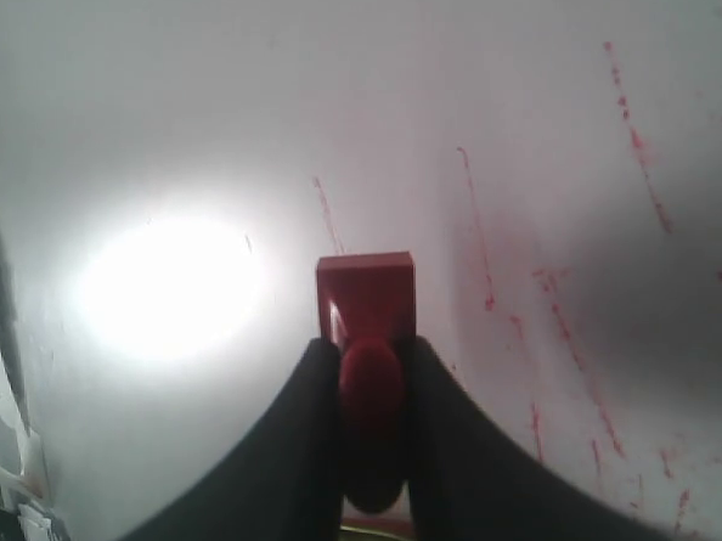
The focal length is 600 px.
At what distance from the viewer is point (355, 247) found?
0.564ft

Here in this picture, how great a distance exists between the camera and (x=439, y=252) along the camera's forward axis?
15.0 centimetres

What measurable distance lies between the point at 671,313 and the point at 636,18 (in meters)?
0.054

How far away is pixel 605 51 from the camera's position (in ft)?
0.371

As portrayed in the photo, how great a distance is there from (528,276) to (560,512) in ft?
0.246

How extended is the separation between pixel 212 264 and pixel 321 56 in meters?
0.100

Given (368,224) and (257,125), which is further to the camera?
(257,125)

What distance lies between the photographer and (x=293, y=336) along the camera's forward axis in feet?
0.663

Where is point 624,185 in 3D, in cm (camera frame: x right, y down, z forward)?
(5.0, -1.6, 11.5)

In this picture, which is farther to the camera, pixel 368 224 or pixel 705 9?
pixel 368 224

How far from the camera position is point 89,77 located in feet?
0.978

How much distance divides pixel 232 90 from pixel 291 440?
15.6cm

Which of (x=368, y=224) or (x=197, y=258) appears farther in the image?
(x=197, y=258)

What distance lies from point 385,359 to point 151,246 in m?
0.205

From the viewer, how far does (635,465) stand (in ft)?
0.405

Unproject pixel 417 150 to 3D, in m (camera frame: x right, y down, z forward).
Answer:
(0.014, -0.030, 0.150)

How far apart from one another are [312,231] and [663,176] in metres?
0.103

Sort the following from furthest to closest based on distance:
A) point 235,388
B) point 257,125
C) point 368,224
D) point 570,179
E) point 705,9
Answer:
point 235,388 > point 257,125 > point 368,224 > point 570,179 > point 705,9

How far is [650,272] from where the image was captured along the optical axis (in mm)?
114

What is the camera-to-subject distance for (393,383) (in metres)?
0.096

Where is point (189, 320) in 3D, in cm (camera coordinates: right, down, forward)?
(-7.4, 2.1, 25.8)

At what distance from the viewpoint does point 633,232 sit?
0.115 metres

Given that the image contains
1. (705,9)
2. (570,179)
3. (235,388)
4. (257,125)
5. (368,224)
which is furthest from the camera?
(235,388)
